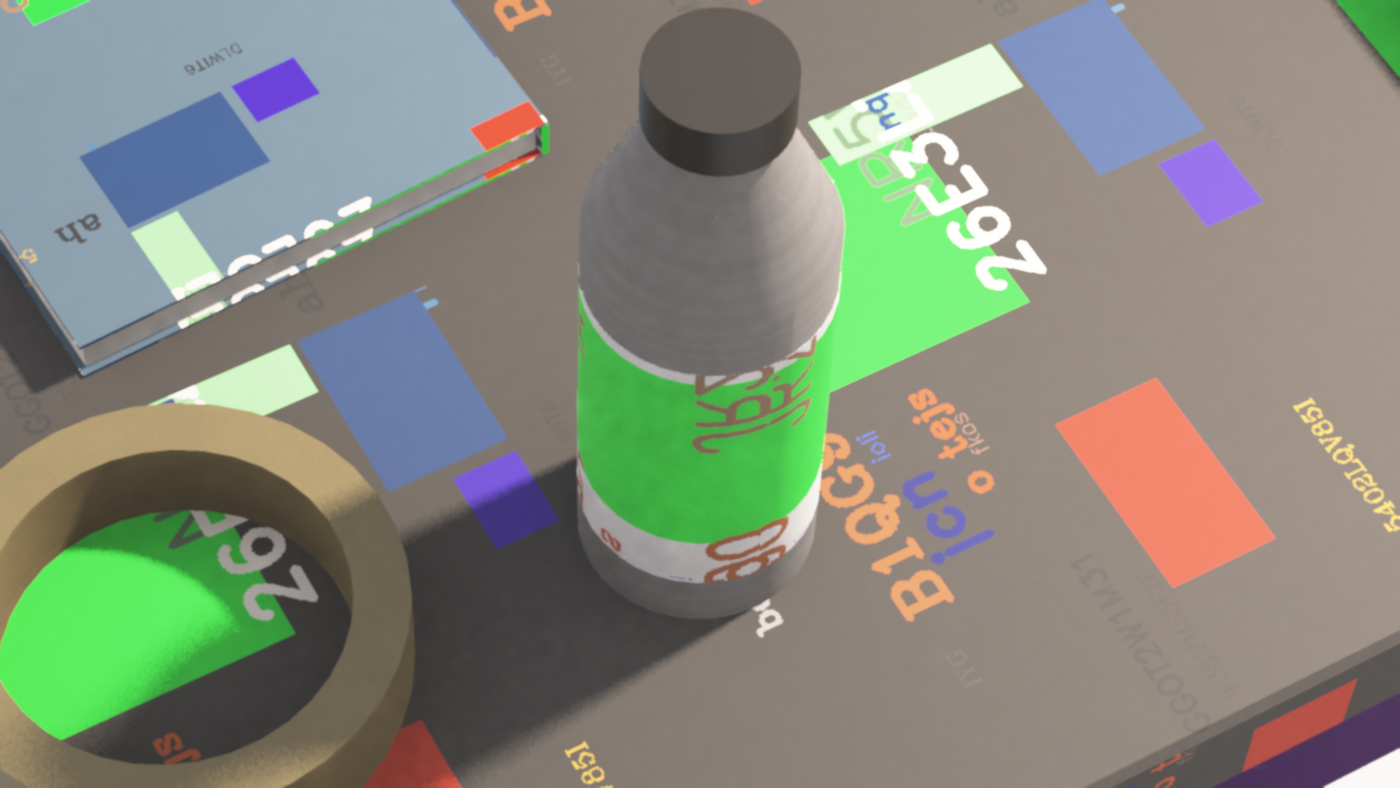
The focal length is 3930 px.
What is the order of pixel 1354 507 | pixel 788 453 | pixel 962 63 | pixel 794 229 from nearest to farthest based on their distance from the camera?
pixel 794 229, pixel 788 453, pixel 1354 507, pixel 962 63

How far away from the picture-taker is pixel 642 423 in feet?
2.578

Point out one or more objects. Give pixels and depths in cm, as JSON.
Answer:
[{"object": "bottle", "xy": [706, 325], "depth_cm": 75.2}]

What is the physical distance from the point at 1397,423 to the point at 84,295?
0.293 m

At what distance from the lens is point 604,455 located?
31.76 inches

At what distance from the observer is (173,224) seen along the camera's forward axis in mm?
882

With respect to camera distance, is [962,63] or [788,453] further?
[962,63]

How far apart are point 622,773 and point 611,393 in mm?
87

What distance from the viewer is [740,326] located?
2.471ft

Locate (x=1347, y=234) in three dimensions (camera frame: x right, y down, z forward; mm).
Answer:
(149, -37, 905)

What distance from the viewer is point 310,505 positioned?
830mm

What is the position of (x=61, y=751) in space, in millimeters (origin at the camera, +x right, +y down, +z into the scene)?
(-129, 72, 793)

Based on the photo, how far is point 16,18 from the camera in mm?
914

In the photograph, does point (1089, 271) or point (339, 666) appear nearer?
point (339, 666)

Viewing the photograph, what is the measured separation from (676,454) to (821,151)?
0.146m

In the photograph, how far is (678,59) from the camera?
730 millimetres

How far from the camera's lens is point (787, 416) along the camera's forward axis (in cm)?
78.8
